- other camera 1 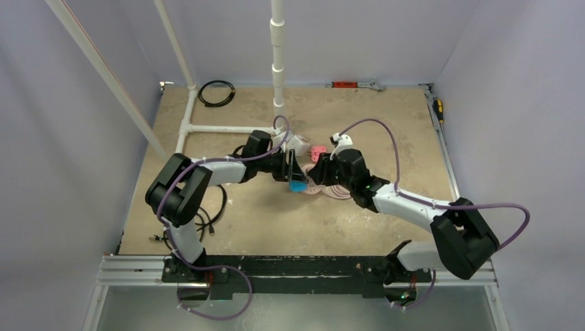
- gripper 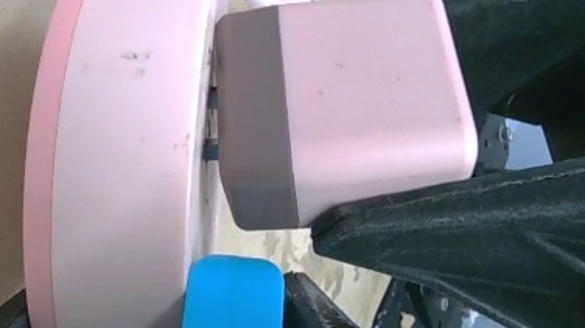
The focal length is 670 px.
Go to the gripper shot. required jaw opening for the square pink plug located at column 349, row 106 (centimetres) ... 4.4
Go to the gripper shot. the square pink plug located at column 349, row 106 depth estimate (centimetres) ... 11.8
